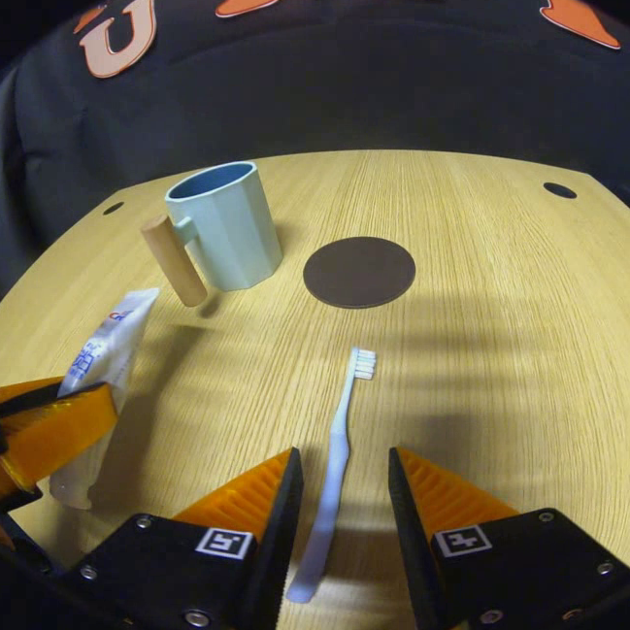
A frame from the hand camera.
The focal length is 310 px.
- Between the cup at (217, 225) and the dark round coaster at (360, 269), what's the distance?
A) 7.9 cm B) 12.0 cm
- B)
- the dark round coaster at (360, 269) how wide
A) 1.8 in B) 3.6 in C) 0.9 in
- B)
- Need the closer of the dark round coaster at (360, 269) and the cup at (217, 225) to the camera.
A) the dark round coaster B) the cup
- B)
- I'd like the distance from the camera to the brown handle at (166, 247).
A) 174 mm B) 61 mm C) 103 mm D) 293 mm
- A)
